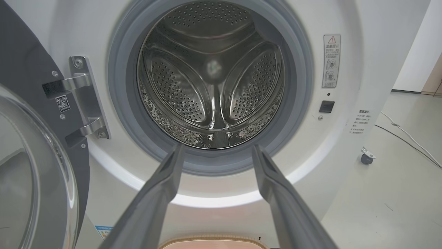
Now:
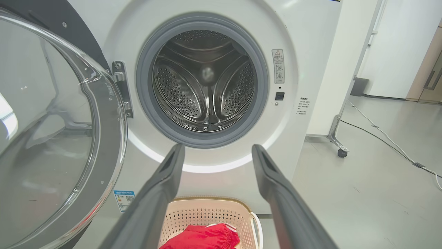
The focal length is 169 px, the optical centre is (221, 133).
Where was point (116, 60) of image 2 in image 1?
[74, 54]
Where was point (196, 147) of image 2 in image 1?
[200, 175]
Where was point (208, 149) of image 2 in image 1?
[217, 177]
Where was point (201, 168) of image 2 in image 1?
[207, 202]
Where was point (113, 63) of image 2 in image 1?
[70, 58]
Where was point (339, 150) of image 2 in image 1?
[364, 155]
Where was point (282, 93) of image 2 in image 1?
[331, 103]
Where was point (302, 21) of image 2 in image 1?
out of view
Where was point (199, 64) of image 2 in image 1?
[203, 57]
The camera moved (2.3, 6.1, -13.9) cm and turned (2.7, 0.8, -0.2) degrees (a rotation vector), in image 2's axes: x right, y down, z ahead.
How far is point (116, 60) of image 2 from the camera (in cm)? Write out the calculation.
Same point in image 1: (74, 54)
Lens distortion: too large to triangulate
Depth by eye ≈ 37.4 cm
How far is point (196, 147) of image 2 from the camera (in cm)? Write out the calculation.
Same point in image 1: (200, 175)
Lens distortion: small
Corrected for the turn = (200, 175) rotated by (-2.7, -0.8, 0.2) degrees = (197, 184)
Disparity in y = 184 - 147 = 37 px
Pixels from centre = 184 - 133 = 51 px
Depth = (focal length · move down - pixels from centre · move ahead) / disparity = (169 · 6.1 - 51 · (-13.9)) / 37 = (1030.9 - (-708.9)) / 37 = 1739.8 / 37 = 47.0 cm
